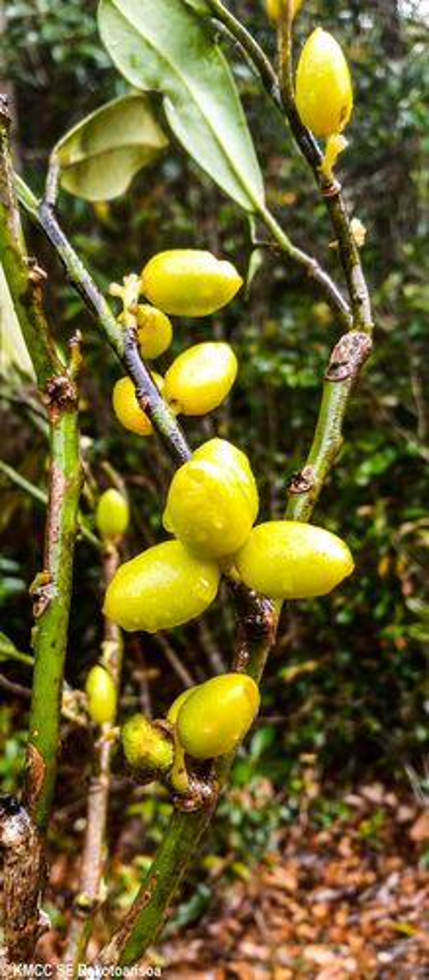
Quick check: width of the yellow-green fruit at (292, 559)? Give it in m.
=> 0.010 metres
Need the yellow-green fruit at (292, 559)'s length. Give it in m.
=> 0.015 metres
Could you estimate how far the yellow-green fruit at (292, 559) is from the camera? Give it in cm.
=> 17.2 centimetres
